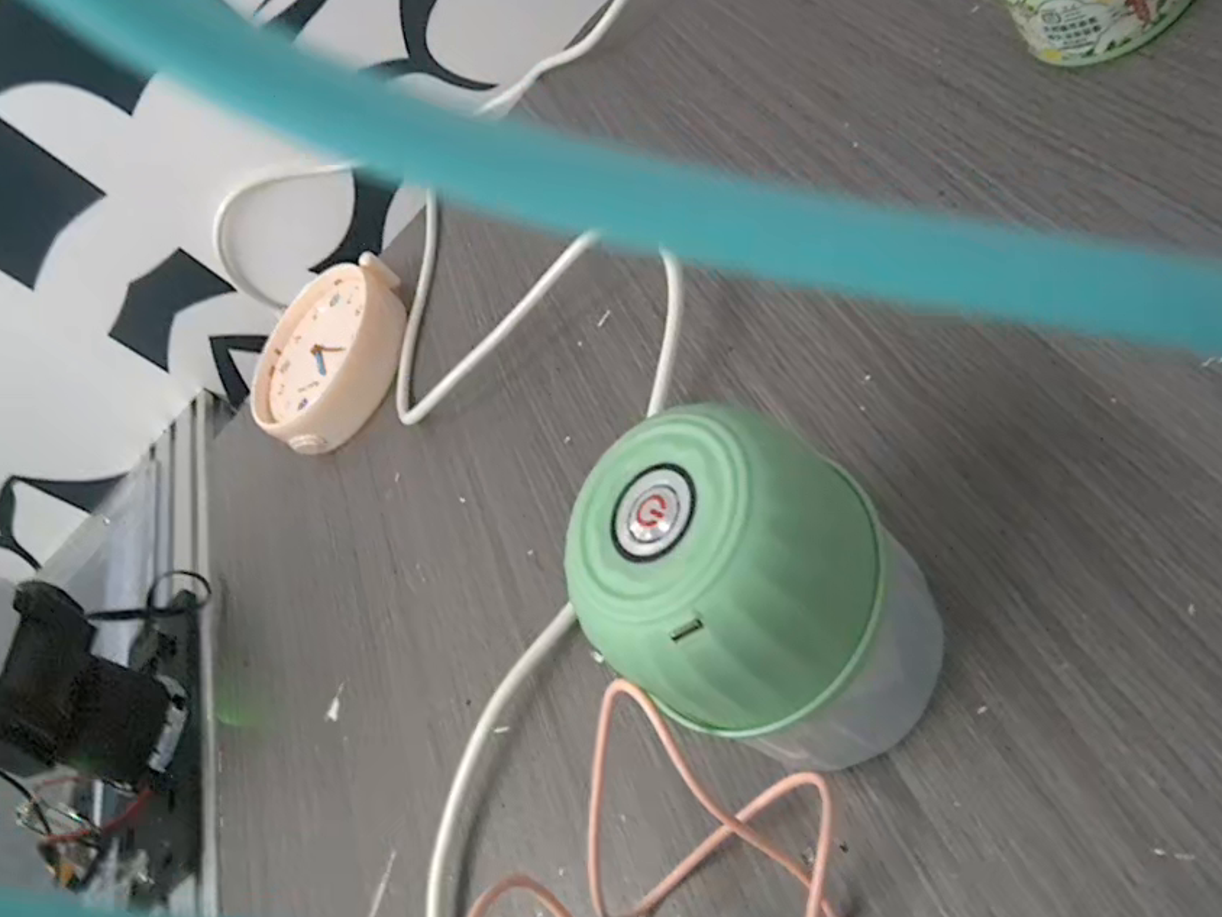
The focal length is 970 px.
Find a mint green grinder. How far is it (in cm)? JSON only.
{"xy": [750, 593], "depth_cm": 25.6}
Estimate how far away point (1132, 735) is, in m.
0.27
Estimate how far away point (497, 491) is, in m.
0.51
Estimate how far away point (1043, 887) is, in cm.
27.1
